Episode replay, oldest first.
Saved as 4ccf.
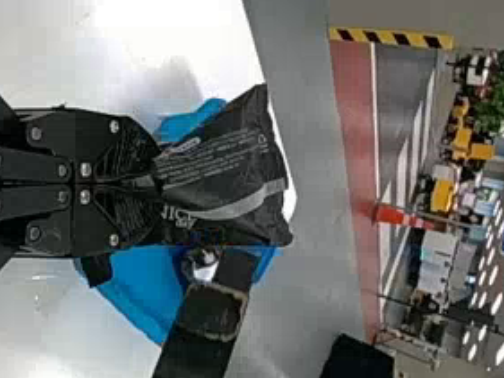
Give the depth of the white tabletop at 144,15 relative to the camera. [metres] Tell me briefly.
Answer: Depth: 0.42 meters.
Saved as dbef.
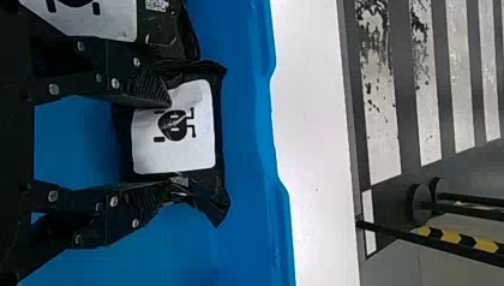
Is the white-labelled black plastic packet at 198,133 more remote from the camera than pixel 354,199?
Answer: no
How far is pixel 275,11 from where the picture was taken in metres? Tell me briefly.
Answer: Its depth is about 0.28 meters.
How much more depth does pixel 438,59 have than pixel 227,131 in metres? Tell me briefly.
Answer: I'd say 2.12 meters.
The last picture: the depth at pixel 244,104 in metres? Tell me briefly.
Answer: 0.19 meters from the camera.
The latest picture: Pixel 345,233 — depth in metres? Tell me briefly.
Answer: 0.33 meters, roughly.
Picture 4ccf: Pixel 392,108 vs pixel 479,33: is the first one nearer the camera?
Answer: no
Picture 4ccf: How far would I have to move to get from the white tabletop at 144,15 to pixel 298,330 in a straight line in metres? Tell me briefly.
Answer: Estimated: 3.31 meters.
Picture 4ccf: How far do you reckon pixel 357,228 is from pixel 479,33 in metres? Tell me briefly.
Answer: Somewhere around 2.56 meters.
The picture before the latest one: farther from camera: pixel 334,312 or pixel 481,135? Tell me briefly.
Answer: I'd go with pixel 481,135.
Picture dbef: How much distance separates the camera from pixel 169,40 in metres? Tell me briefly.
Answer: About 0.18 meters from the camera.
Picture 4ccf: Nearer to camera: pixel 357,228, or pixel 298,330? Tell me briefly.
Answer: Pixel 298,330 is in front.
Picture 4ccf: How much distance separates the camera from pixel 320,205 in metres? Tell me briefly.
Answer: I'd estimate 3.15 meters.
